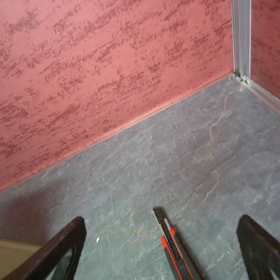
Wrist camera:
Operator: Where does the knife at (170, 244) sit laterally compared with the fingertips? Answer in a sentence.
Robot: It's 0.8 in right.
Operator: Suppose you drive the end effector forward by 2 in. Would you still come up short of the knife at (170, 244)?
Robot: yes
